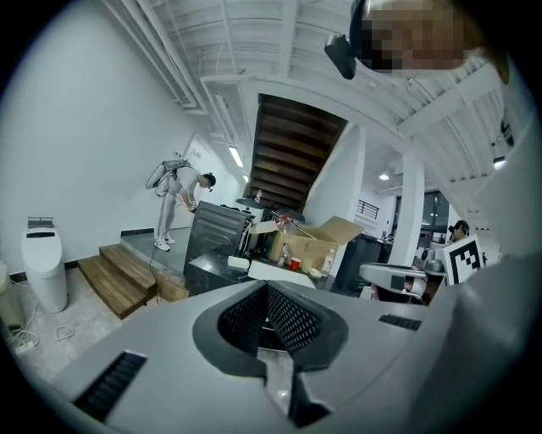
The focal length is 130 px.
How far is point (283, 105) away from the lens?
146.6cm

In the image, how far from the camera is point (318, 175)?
221.1 cm

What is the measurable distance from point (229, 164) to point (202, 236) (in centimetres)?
382.3

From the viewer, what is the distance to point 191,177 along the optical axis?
1476mm

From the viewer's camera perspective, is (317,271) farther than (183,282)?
No

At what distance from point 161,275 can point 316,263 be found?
151.0 cm

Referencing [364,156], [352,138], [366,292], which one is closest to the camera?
[366,292]

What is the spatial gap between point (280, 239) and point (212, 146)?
3.159 meters

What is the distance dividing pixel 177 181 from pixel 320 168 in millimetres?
2271

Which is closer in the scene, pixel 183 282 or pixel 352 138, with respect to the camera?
pixel 183 282

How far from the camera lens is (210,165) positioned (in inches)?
123.99

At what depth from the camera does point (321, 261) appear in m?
1.005

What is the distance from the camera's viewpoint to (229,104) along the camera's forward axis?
5.763 feet

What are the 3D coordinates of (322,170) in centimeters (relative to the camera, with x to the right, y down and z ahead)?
(101.2, -88.9, 227.5)

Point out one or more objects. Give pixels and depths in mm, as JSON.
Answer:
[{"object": "soap", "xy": [238, 263], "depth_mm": 701}]

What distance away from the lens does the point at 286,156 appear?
2148 millimetres

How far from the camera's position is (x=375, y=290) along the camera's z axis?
16.8cm

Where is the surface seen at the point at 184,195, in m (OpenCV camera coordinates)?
(-1.062, -0.270, 1.410)
